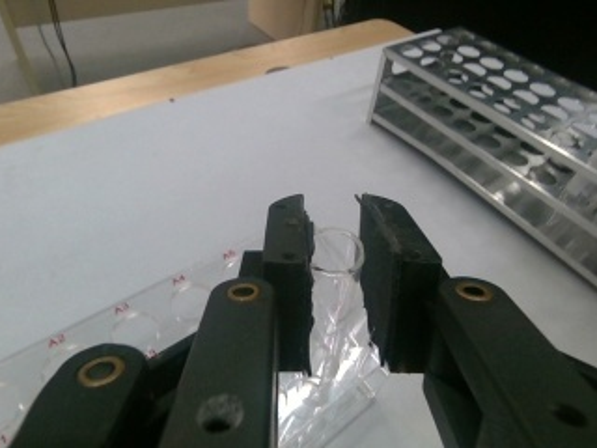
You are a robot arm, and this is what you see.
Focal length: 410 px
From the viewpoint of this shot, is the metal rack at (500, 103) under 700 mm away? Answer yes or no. yes
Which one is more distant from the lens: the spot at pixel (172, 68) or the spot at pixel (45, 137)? the spot at pixel (172, 68)
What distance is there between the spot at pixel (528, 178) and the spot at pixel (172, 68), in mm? approximately 388 mm
